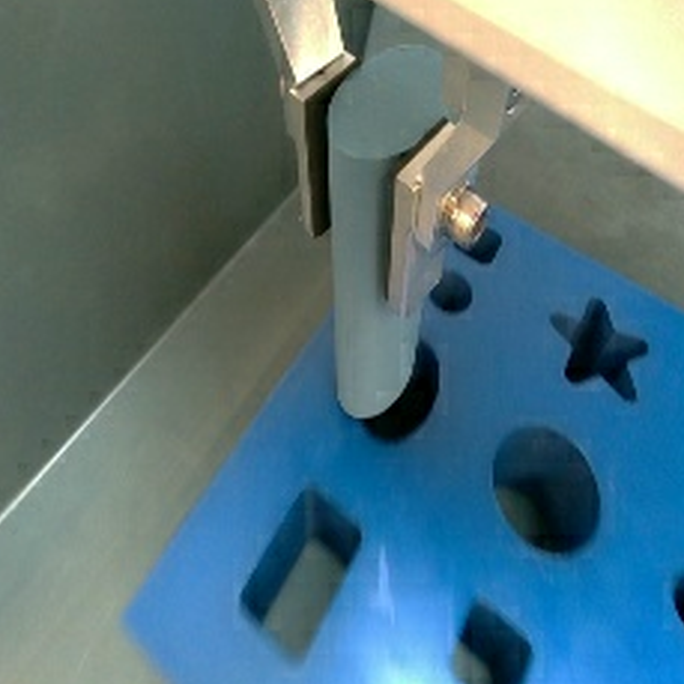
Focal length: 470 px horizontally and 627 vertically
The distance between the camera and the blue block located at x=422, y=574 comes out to 17 centimeters.
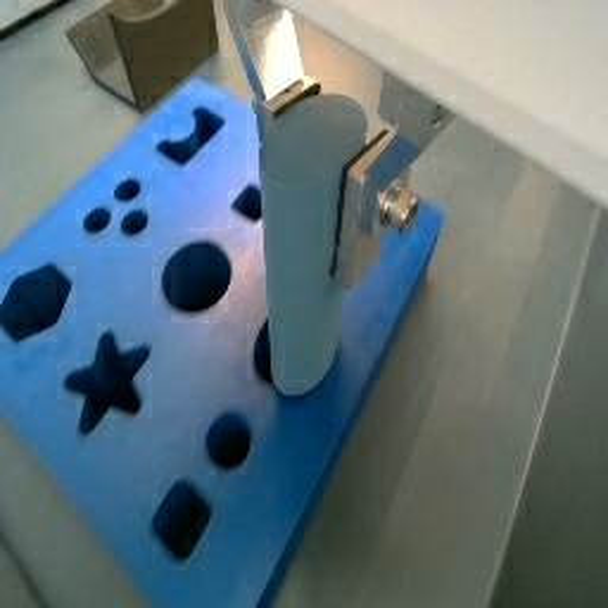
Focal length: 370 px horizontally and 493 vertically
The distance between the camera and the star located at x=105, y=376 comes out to 21 centimeters.
